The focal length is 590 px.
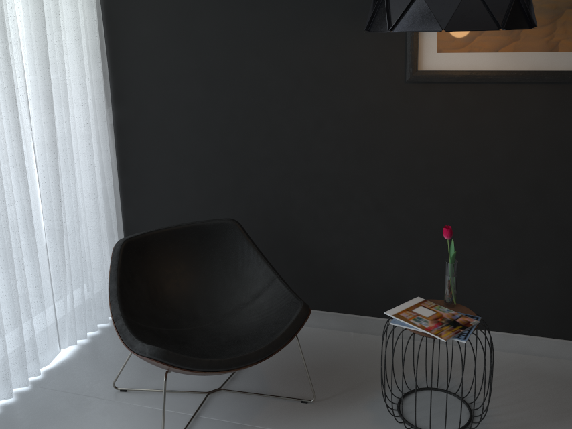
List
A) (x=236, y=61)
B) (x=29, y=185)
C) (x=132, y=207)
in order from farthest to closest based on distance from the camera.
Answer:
1. (x=132, y=207)
2. (x=236, y=61)
3. (x=29, y=185)

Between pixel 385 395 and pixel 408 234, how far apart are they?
0.82 metres

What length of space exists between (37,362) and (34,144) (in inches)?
40.3

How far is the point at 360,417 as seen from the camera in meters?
2.53

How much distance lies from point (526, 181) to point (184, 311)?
1676 mm

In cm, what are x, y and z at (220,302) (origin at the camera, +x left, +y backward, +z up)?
(31, -281, -41)

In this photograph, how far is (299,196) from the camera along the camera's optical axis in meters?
3.08

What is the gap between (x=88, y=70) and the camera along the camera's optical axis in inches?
120

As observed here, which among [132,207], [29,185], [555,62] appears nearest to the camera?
[555,62]

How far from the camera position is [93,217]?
3.19m

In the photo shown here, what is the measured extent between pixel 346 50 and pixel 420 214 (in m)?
0.88

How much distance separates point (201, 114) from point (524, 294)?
73.2 inches

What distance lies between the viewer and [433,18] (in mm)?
1808

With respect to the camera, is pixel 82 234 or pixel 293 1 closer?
pixel 293 1

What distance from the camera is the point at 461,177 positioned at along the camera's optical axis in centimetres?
278

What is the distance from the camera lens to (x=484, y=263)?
287 centimetres

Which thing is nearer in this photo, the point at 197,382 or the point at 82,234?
the point at 197,382

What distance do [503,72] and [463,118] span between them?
0.27 m

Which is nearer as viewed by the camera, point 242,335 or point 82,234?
point 242,335

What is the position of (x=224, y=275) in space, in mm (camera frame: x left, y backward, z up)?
(292, -2873, -288)

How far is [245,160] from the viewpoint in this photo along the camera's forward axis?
3.11m

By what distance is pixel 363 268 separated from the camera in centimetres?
308

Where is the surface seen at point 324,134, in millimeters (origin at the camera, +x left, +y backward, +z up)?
(-192, -2932, 400)
